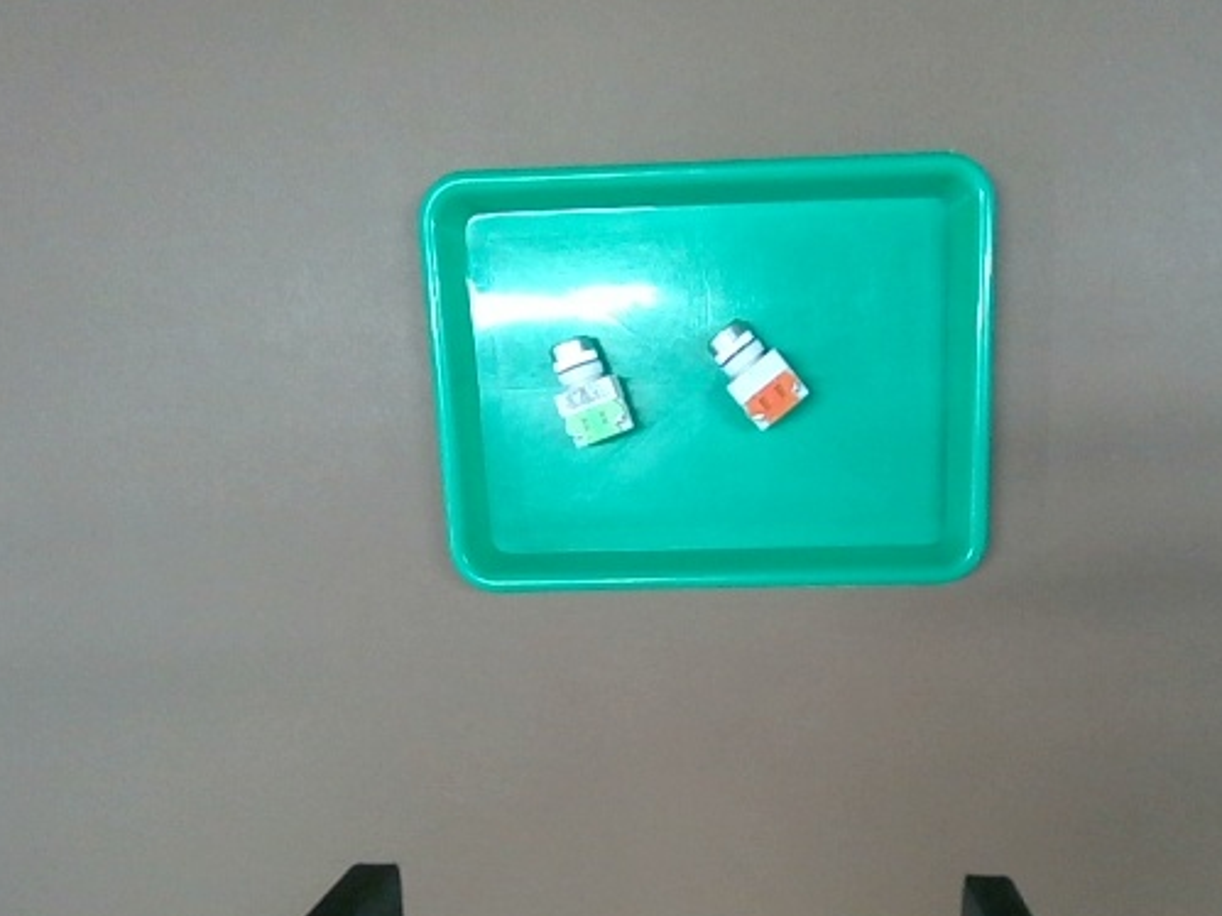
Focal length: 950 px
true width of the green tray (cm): 34
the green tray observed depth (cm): 58
